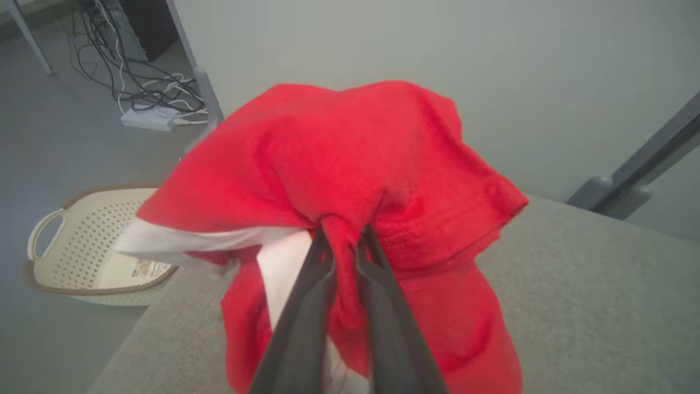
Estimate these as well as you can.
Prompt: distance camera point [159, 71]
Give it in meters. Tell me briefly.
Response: The estimated depth of point [159, 71] from the camera is 1.004 m.

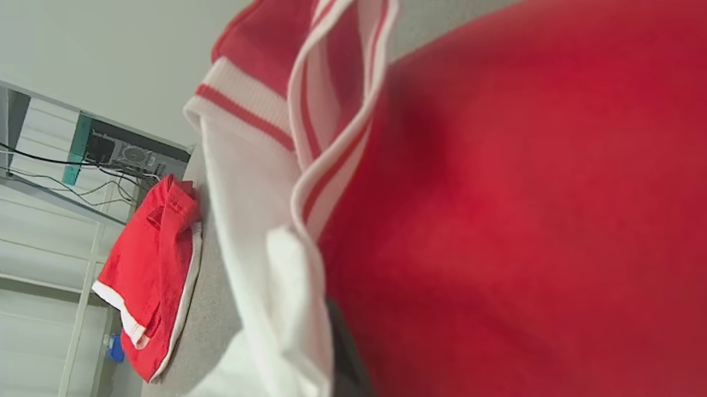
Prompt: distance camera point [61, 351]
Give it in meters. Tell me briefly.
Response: The estimated depth of point [61, 351] from the camera is 1.950 m.

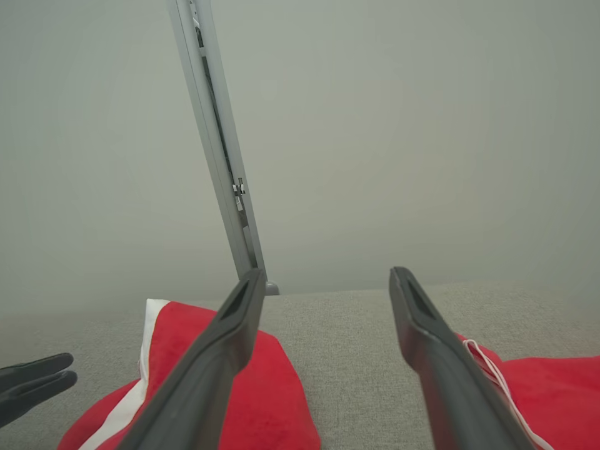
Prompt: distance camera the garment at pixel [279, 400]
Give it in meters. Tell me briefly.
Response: The estimated depth of the garment at pixel [279, 400] from the camera is 0.228 m.

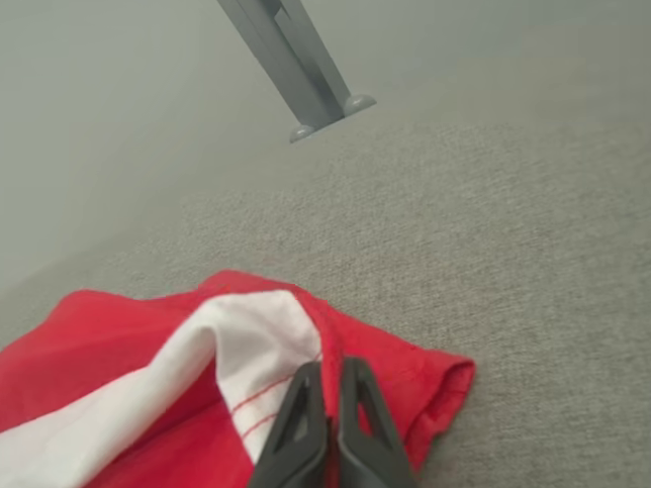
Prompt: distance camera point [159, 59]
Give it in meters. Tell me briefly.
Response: The estimated depth of point [159, 59] from the camera is 0.580 m.

